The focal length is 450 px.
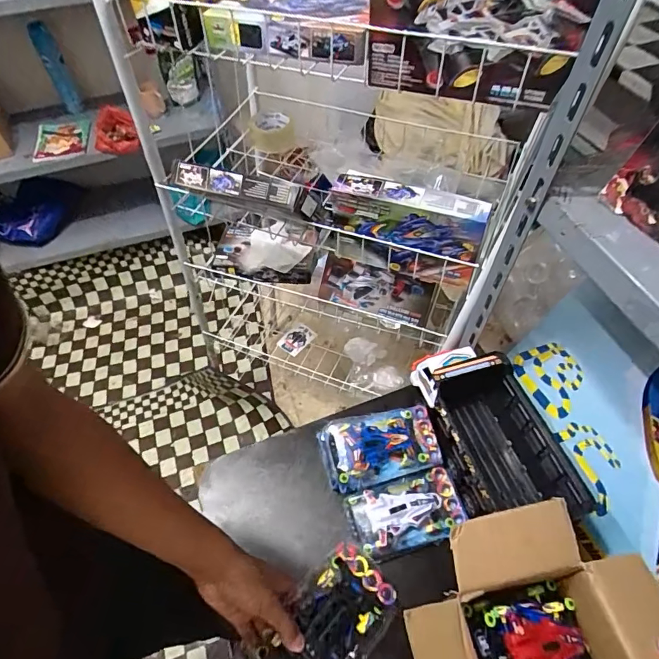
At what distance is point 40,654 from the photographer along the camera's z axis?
0.348 meters

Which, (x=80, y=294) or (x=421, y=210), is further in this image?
(x=80, y=294)

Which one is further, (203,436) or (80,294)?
(80,294)

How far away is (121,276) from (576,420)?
6.013 feet

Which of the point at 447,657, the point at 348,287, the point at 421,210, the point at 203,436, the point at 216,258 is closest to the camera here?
the point at 447,657

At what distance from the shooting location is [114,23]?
2.156ft

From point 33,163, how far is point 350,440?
1502 millimetres

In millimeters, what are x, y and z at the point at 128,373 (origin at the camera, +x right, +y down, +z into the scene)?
(-780, 171, 1755)

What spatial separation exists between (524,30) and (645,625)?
0.655 m

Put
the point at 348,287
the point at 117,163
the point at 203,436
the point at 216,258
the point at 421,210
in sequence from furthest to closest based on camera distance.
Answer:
1. the point at 117,163
2. the point at 203,436
3. the point at 216,258
4. the point at 348,287
5. the point at 421,210

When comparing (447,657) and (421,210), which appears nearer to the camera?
(447,657)

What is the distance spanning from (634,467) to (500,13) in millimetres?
628

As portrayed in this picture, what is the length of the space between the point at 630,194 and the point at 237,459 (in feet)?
2.147

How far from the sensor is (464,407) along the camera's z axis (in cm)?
73.7

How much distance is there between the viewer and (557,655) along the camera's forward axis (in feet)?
1.685

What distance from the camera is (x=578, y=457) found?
2.365ft

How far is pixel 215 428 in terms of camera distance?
1.595 m

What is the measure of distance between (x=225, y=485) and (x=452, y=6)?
2.357 ft

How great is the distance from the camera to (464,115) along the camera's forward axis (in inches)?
70.85

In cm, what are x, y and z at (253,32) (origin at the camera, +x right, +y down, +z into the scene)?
(-10.5, -40.9, 62.2)

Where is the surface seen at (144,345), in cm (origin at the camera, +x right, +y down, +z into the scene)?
(-75.1, 6.5, 182.6)

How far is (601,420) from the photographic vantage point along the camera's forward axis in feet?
2.293

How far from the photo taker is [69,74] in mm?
1805
